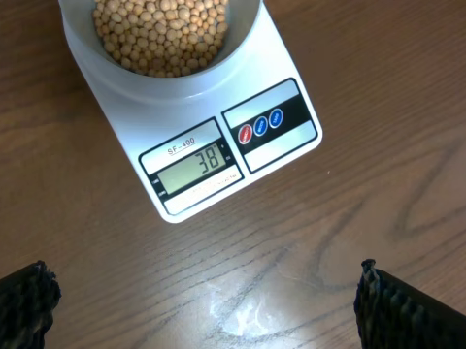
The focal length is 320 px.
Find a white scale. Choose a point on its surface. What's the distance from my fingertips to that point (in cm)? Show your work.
Where the fingertips would meet: at (206, 286), depth ≈ 9.5 cm
White scale: at (214, 126), depth ≈ 24.7 cm
Forward = object depth - fingertip depth = 24.7 - 9.5 = 15.2 cm
Right of the fingertips ≈ 0.4 cm
Down from the fingertips ≈ -7.2 cm
Total distance = √(forward² + right² + down²) = √(15.2² + 0.4² + (-7.2)²) = 16.8 cm
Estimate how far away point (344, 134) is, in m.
0.28
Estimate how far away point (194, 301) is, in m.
0.27
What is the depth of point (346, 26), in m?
0.29
